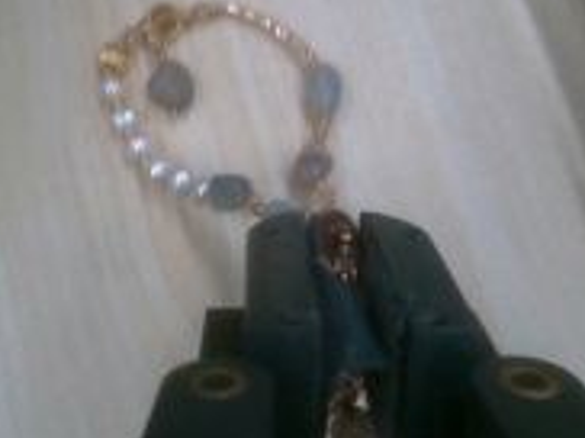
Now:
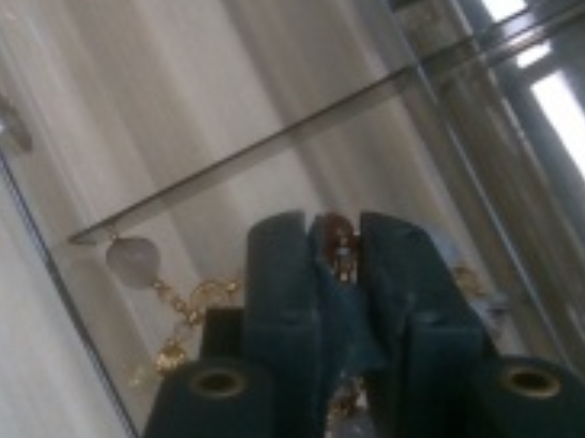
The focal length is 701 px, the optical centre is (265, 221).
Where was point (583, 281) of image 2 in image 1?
out of view
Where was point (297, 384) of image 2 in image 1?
on the gripper
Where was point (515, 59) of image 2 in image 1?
out of view
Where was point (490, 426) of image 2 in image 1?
on the gripper
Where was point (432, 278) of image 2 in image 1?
on the gripper
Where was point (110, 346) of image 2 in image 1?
out of view
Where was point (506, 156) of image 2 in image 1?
out of view
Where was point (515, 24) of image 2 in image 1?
out of view
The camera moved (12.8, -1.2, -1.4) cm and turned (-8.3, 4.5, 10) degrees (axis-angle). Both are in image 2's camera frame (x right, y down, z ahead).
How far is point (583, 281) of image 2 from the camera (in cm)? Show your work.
Same point in image 1: out of view, so can't triangulate
Depth ≈ 16.8 cm
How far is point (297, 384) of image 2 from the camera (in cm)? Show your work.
Same point in image 1: it moves with the camera, so can't triangulate
Depth ≈ 7.8 cm
